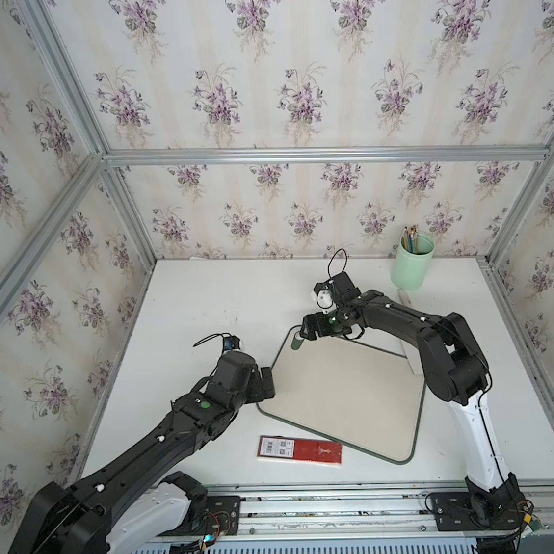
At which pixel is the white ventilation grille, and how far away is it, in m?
(217, 551), 0.710 m
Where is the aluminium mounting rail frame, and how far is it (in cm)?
(280, 511), 76.1 cm
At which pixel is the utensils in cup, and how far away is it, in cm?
(410, 235), 105.0 cm
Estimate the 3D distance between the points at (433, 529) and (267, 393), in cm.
44.1
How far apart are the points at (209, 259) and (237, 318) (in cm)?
29.5
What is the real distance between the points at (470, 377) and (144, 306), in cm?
93.9
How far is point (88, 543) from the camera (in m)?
0.385
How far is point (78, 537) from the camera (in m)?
0.388
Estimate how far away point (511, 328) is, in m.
1.080
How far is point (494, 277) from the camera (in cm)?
123.3
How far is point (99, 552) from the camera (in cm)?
40.6
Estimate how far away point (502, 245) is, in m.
1.219
